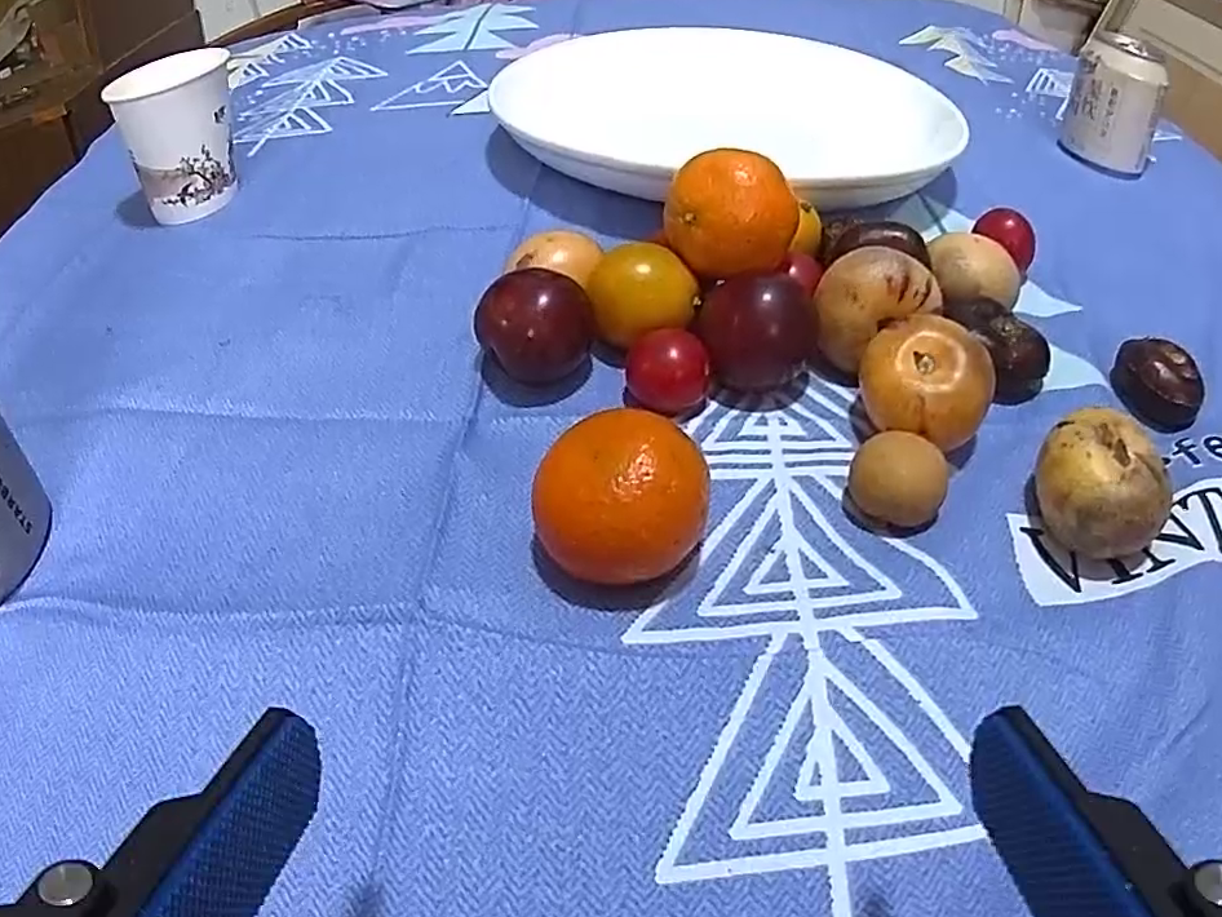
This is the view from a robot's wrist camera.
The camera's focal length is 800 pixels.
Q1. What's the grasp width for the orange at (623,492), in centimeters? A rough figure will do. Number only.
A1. 4

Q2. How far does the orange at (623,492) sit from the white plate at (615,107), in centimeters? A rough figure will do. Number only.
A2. 33

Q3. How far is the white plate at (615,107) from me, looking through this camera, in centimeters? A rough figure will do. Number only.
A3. 43

